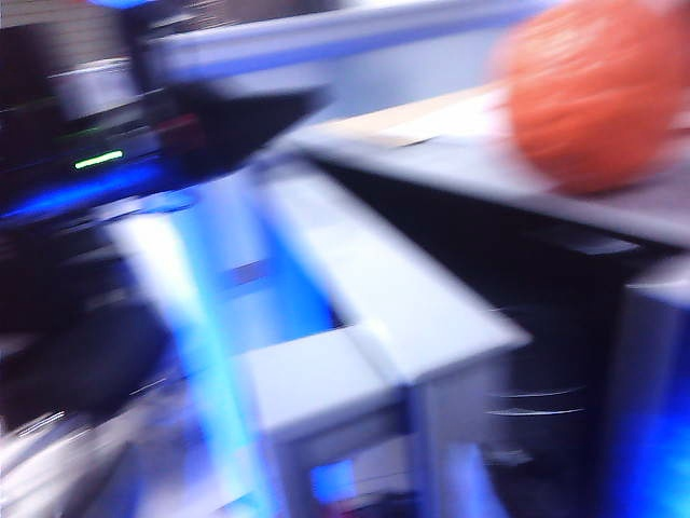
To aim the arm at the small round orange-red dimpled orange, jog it 3.4 inches right and 2.0 inches up.
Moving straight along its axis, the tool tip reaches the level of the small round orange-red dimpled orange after 4.4 inches.
